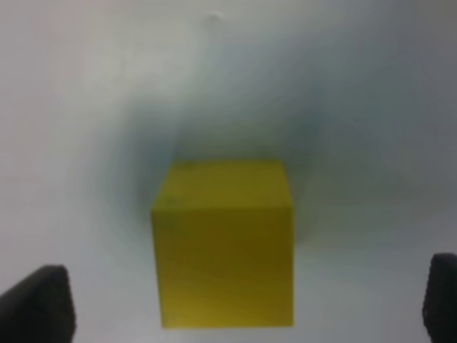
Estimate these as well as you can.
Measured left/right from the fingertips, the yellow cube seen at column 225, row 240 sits 0.5 centimeters to the left.
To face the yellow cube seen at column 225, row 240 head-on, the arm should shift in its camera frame up.
